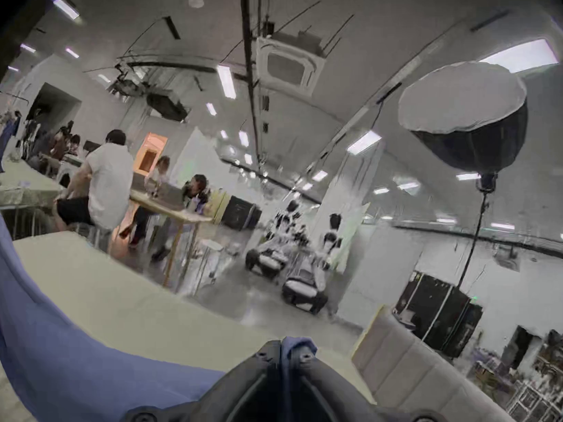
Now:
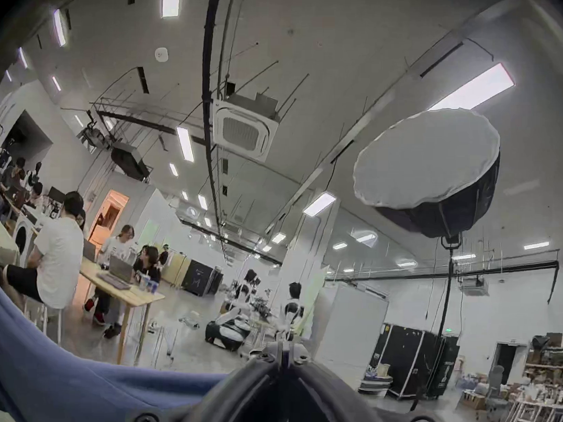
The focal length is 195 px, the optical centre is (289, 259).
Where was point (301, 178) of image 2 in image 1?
[345, 116]
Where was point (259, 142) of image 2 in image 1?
[305, 77]
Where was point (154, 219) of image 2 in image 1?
[193, 158]
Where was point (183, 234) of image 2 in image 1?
[223, 172]
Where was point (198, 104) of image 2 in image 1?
[237, 43]
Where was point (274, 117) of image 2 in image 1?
[320, 53]
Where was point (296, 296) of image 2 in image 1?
[336, 227]
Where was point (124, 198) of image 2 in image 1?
[162, 140]
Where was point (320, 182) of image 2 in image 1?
[365, 121]
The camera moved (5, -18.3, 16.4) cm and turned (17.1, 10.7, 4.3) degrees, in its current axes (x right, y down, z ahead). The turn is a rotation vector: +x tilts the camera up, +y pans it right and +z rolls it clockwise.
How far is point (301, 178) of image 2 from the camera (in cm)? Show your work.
Match in image 1: (345, 116)
Lens distortion: too large to triangulate
Estimated depth ≈ 599.1 cm
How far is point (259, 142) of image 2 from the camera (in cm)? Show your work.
Match in image 1: (305, 77)
Lens distortion: too large to triangulate
Estimated depth ≈ 263.9 cm
